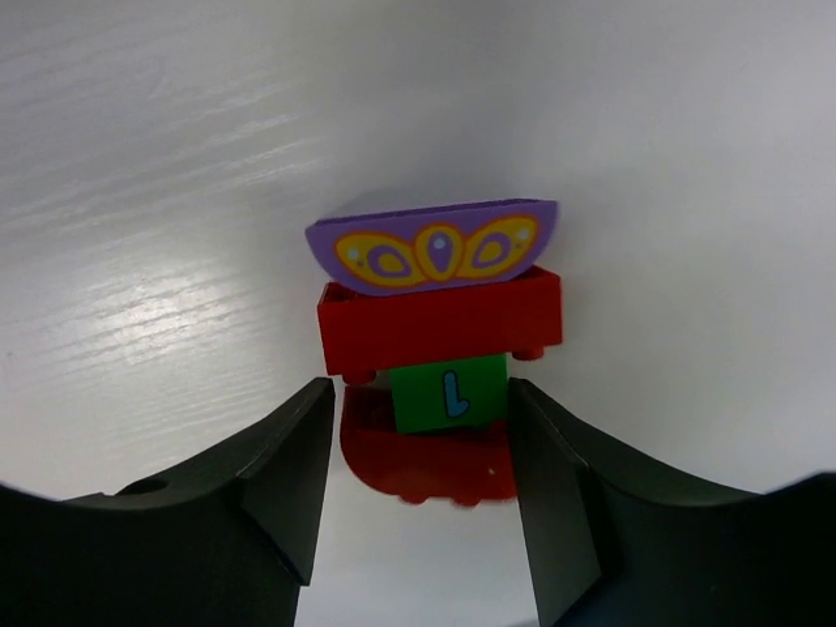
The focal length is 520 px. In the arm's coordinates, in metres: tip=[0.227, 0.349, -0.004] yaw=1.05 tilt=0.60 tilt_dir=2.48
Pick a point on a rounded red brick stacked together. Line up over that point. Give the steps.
Rounded red brick stacked together: at (438, 314)
Where the gripper would land: (417, 394)
Error right in the image: about 0.004 m
Error up in the image: about 0.028 m
Image right, in the arm's axes = (cos(yaw), sin(yaw)) = (cos(1.05), sin(1.05)) = (0.498, 0.867)
Image up, in the arm's axes = (-sin(yaw), cos(yaw)) = (-0.867, 0.498)
Move = error right * image right + error up * image up = 0.004 * (0.498, 0.867) + 0.028 * (-0.867, 0.498) = (-0.022, 0.017) m
Goal = tip + move = (0.227, 0.349) + (-0.022, 0.017) = (0.205, 0.366) m
Distance to move = sqrt((-0.022)^2 + 0.017^2) = 0.028 m
Already lined up (within 0.02 m)? 0.028 >= 0.02, so no
